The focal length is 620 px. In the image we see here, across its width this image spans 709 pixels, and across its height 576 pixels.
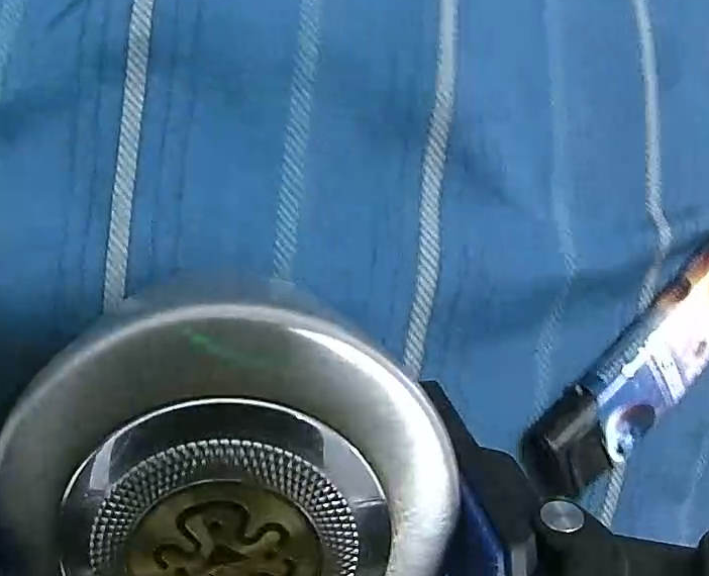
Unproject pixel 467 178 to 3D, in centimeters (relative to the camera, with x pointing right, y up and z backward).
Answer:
(2.5, 2.3, -13.3)

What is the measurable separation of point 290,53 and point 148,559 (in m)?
0.10

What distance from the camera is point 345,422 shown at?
77mm

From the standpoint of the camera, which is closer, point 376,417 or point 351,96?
point 376,417

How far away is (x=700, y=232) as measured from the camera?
6.05 inches

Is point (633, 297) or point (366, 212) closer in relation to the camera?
point (366, 212)

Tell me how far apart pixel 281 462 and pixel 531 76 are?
10.7 cm

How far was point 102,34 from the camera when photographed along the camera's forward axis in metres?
0.11

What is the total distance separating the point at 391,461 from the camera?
7.9cm

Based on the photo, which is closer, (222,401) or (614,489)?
(222,401)

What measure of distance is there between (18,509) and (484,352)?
100 mm

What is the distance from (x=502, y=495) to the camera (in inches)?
3.39

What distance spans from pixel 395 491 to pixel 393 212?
0.214ft

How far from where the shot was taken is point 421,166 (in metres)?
0.13

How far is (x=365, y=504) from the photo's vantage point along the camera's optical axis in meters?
0.08

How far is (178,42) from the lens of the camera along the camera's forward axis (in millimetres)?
114

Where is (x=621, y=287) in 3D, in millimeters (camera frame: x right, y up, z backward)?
(68, -1, -147)

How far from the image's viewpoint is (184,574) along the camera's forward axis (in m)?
0.07

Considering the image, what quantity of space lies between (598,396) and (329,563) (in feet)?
0.30

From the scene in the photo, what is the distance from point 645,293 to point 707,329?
0.02 meters

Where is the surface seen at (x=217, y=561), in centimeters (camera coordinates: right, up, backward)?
(-1.6, -3.5, -7.3)

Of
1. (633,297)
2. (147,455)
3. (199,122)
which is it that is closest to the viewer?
(147,455)

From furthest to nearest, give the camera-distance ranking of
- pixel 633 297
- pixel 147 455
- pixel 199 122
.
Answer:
pixel 633 297 → pixel 199 122 → pixel 147 455
